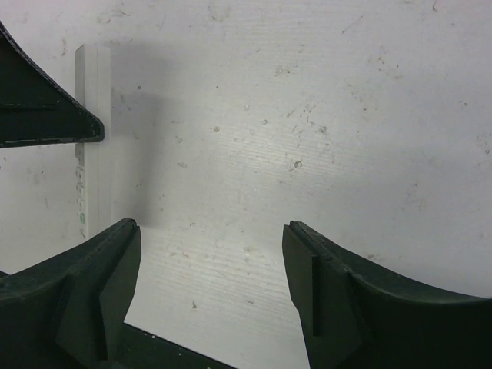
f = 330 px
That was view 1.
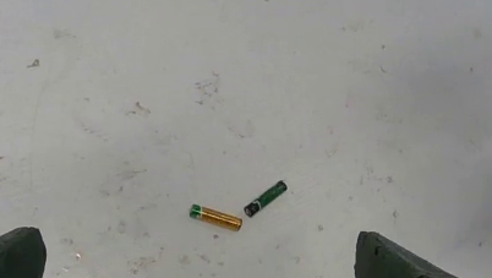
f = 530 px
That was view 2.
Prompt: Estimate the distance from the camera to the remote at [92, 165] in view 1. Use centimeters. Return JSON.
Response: {"estimate_cm": 23.6}

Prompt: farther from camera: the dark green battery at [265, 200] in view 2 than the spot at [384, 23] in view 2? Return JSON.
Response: {"estimate": false}

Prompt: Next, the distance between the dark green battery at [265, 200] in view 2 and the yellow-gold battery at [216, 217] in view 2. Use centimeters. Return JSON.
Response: {"estimate_cm": 4.8}

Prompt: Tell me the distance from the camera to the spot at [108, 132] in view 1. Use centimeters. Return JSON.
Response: {"estimate_cm": 24.0}

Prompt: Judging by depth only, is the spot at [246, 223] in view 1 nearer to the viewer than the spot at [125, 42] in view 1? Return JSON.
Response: {"estimate": true}

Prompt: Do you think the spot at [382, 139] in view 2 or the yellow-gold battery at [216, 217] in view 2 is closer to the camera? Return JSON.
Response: {"estimate": "yellow-gold battery at [216, 217] in view 2"}

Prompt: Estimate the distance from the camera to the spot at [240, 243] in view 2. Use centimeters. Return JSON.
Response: {"estimate_cm": 43.2}

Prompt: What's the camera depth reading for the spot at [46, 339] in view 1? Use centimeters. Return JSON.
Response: {"estimate_cm": 6.4}

